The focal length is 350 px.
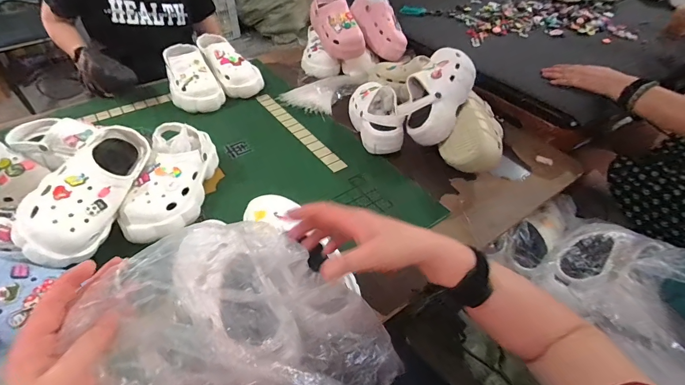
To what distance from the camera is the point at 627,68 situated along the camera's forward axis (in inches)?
52.36

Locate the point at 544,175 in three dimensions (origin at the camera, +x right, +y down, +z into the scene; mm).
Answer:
(483, -42, 832)

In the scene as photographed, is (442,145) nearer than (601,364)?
No

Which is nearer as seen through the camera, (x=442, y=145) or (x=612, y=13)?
(x=442, y=145)

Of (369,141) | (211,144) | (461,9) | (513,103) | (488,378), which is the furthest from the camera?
(461,9)

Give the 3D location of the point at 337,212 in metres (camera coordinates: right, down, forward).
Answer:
(-0.005, 0.022, 0.375)

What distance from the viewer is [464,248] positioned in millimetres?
378

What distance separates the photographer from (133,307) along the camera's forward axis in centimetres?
32.2

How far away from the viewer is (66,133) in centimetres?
68.6

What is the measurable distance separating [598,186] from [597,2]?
0.90m

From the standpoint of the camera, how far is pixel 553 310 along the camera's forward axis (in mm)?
379

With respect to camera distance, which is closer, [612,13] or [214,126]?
[214,126]

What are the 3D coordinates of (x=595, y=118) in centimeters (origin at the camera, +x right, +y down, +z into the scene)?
(70.3, -20.5, 96.7)

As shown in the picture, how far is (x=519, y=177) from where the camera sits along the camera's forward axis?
0.80m

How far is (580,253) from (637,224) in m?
0.51

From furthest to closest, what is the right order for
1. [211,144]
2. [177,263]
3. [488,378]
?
1. [211,144]
2. [488,378]
3. [177,263]

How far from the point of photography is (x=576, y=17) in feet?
4.16

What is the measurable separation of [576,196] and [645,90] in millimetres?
388

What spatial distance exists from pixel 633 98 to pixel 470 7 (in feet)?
2.40

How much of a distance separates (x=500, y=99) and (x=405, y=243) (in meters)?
0.80

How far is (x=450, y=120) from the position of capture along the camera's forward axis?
79.6 cm

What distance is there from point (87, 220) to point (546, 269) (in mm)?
800

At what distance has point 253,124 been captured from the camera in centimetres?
92.9
